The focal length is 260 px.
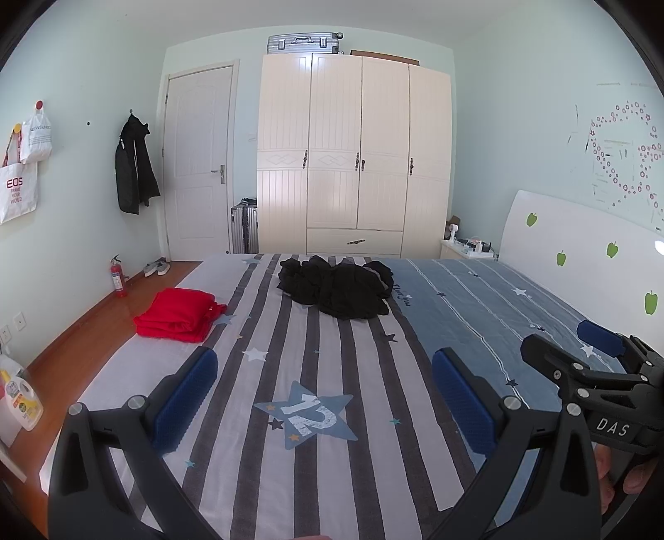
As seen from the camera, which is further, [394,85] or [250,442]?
[394,85]

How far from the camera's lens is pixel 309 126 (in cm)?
170.1

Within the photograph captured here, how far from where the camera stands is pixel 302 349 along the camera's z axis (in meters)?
0.690

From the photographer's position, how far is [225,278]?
3.671ft

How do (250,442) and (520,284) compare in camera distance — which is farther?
(520,284)

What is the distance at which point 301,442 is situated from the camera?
41.1 centimetres

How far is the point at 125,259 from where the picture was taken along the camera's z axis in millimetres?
1874

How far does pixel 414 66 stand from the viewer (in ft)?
4.931

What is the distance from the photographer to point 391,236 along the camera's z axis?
2032 mm

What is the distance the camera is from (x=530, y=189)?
1.277m

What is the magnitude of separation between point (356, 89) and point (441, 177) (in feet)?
3.251

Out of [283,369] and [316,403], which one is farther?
[283,369]

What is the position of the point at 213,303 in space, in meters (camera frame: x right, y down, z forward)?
(-0.392, 0.108, 0.840)

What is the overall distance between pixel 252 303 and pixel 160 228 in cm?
225.1

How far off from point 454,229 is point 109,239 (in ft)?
9.655

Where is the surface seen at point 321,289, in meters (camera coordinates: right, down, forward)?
(-0.013, 0.063, 0.948)

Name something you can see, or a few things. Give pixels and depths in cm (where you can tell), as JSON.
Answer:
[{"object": "cream wardrobe", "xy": [353, 166], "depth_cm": 182.4}, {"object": "folded red garment", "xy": [179, 315], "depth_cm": 68.5}, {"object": "hanging black jacket", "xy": [135, 166], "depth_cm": 168.0}, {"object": "white headboard", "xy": [581, 258]}, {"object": "striped bed", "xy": [374, 416], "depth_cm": 47.7}, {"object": "crumpled black garment", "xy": [338, 289], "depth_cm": 93.8}]

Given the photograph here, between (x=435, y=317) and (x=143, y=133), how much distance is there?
8.825 ft
